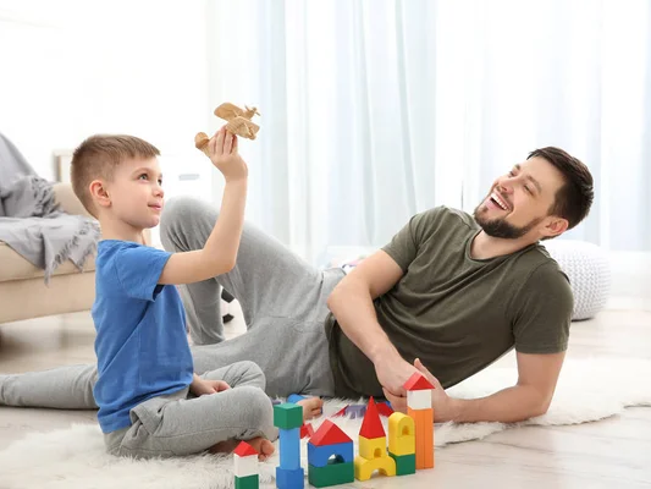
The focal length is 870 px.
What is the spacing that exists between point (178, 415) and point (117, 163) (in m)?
0.45

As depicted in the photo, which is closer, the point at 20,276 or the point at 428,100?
the point at 20,276

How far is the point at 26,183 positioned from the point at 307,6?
1788 mm

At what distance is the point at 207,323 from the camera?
6.84 feet

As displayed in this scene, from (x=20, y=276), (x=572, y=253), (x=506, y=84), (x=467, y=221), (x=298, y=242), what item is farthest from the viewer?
(x=298, y=242)

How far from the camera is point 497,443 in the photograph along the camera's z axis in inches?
65.7

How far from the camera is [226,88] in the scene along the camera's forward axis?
4.71 m

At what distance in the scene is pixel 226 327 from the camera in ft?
10.4

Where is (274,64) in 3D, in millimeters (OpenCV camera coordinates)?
(-267, -939, 4530)

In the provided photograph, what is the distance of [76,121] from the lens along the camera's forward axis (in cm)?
438

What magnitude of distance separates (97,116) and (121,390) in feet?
10.5

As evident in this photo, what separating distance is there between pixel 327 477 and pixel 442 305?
0.51 m

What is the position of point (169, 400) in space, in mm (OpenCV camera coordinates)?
(-275, 273, 1528)

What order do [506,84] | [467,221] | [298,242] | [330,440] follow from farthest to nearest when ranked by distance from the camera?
[298,242] → [506,84] → [467,221] → [330,440]

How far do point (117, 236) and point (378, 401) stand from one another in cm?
72

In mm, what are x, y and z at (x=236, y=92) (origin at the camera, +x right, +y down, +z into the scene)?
(-478, -815, 4660)

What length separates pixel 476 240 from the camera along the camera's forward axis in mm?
1813

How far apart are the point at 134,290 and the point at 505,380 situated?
1.10 metres

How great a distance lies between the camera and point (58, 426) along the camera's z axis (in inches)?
73.5

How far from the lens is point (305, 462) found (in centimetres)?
150

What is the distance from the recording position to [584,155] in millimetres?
3660

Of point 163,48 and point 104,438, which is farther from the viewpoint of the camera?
point 163,48
